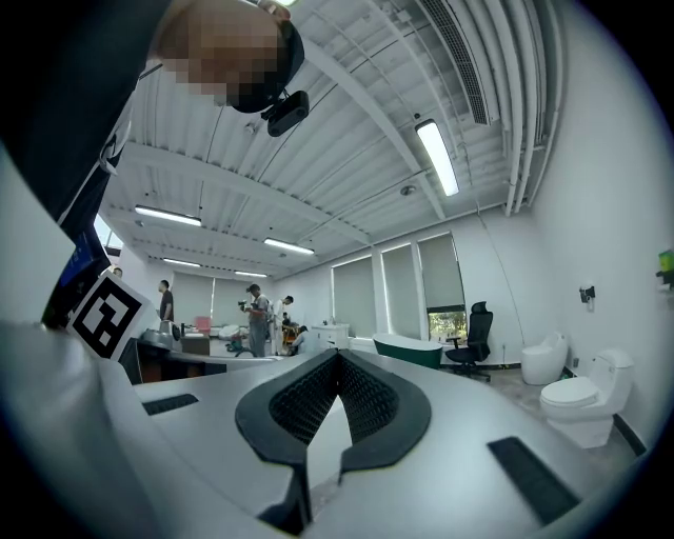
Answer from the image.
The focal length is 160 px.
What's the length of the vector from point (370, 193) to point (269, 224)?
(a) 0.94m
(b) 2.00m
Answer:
b
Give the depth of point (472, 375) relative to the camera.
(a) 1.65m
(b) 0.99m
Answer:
a
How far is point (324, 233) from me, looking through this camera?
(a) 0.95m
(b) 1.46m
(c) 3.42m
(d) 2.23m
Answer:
c
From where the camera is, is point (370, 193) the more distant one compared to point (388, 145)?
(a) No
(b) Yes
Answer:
b
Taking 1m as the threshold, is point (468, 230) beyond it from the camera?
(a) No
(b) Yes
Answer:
b
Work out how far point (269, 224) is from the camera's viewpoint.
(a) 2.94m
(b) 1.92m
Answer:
a
